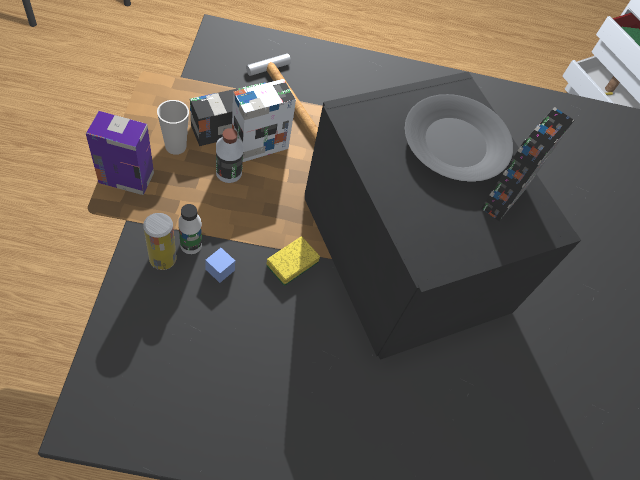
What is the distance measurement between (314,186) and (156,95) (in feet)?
1.542

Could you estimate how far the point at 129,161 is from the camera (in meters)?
1.273

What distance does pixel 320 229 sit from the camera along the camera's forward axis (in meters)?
1.370

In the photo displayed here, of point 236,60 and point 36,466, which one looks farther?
point 36,466

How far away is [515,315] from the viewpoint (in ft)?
4.405

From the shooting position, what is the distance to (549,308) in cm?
136.3

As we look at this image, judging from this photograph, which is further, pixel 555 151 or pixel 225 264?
pixel 555 151

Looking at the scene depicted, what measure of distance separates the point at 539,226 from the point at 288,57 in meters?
0.800

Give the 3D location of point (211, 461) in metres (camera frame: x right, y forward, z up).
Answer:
(-0.187, 1.112, -0.381)

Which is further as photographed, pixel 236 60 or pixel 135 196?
pixel 236 60

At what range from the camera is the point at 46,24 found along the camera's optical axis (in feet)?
8.393

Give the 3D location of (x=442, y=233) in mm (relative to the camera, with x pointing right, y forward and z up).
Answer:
(201, 1061, 11)

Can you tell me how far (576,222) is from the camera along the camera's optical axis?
1491mm

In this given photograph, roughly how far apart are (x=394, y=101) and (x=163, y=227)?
19.07 inches

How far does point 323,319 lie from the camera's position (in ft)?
4.193

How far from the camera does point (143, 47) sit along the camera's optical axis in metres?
2.567

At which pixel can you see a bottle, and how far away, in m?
(229,156), 1.335 m

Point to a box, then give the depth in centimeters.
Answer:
(263, 118), 134.9 centimeters

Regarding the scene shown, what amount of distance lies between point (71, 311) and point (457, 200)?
134.7 centimetres
